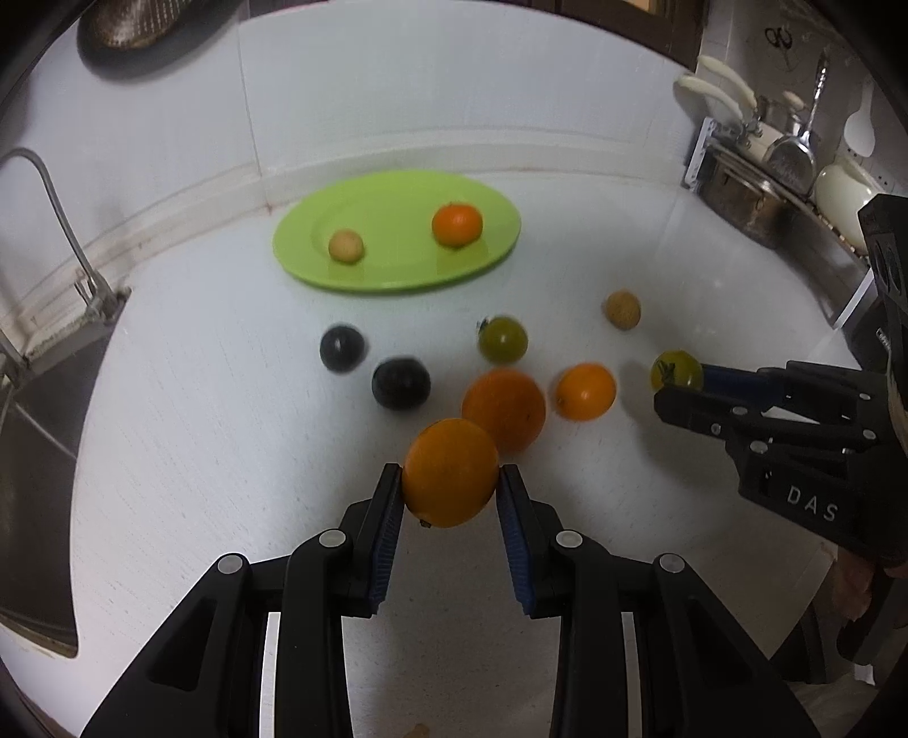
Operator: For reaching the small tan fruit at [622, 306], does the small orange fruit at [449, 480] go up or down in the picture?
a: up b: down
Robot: a
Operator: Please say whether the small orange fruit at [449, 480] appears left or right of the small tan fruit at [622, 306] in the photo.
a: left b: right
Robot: a
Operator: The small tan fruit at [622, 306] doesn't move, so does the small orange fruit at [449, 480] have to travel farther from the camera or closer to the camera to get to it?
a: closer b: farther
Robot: b
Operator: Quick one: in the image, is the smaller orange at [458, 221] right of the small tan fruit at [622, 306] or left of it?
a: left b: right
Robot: a
